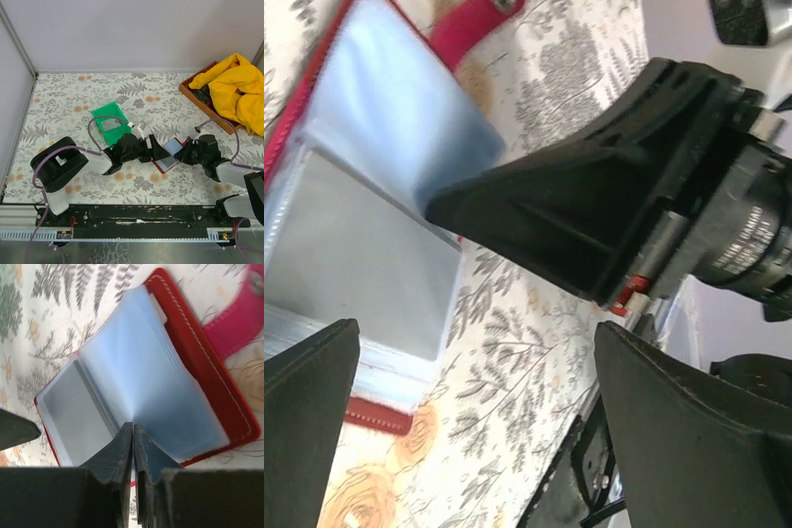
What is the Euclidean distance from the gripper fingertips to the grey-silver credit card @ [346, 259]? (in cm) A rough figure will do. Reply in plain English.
The grey-silver credit card @ [346, 259] lies roughly 5 cm from the fingertips.
